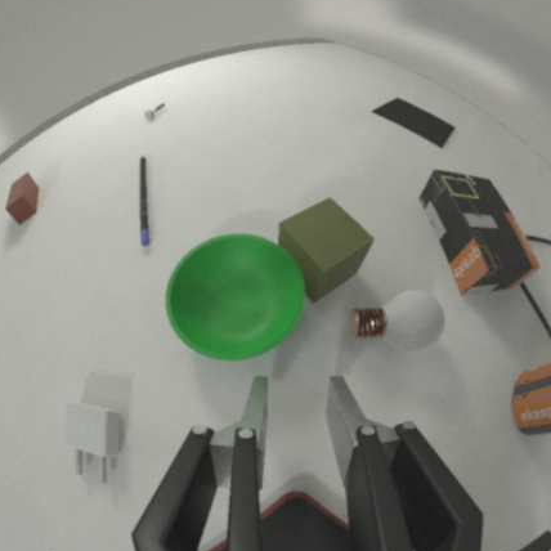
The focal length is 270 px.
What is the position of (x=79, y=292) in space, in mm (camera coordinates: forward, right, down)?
(166, -150, 13)

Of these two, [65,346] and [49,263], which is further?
[49,263]

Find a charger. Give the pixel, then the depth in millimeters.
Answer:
(92, 434), 106 millimeters

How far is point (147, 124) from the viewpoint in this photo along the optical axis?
0.287 m

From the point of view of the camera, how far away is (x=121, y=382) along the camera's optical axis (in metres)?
0.136

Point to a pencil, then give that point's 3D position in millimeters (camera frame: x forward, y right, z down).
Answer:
(143, 204), at (200, -110, -60)

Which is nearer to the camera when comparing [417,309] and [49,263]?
[417,309]

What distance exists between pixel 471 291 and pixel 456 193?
0.077 m

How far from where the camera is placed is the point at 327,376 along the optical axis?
0.143m

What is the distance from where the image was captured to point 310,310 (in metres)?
0.163

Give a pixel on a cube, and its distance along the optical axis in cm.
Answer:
[325, 246], 13.9 cm

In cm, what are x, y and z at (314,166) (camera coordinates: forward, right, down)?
(23.3, 3.7, -10.1)

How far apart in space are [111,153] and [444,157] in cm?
40.4

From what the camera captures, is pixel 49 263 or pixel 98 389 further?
pixel 49 263

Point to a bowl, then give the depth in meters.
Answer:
(234, 296), 0.163 meters

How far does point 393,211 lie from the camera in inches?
8.17

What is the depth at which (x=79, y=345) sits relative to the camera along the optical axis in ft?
0.478

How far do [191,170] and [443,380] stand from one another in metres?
0.266

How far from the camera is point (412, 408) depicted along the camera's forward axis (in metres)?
0.131

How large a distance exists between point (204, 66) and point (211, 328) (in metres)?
0.542

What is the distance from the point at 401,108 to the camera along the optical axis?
1.042ft

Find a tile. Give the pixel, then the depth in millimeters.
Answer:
(416, 121), 299 millimeters

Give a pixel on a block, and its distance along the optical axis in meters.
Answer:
[22,198], 0.188 meters
